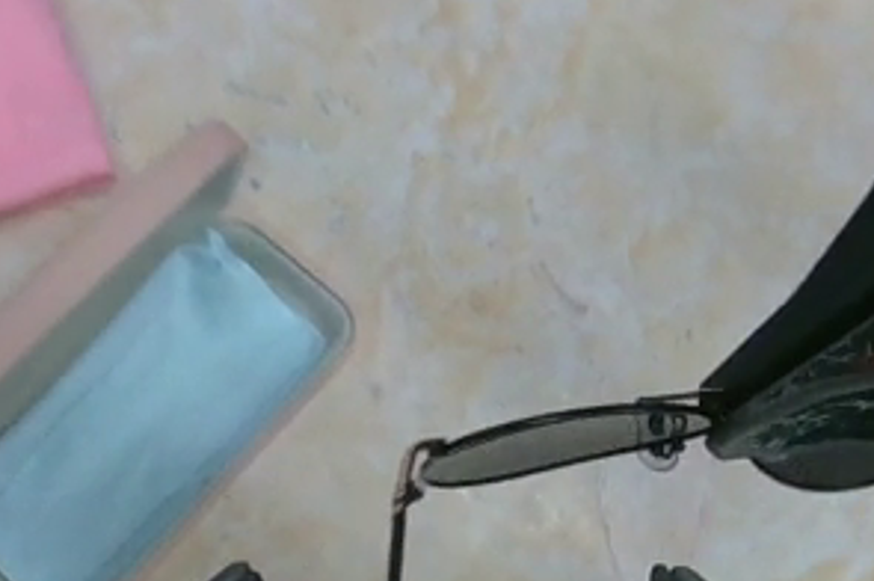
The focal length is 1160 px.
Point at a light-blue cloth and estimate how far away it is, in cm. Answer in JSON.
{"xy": [87, 484], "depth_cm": 39.8}
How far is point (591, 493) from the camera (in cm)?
43.3
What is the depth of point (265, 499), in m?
0.413
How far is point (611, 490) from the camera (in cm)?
43.5
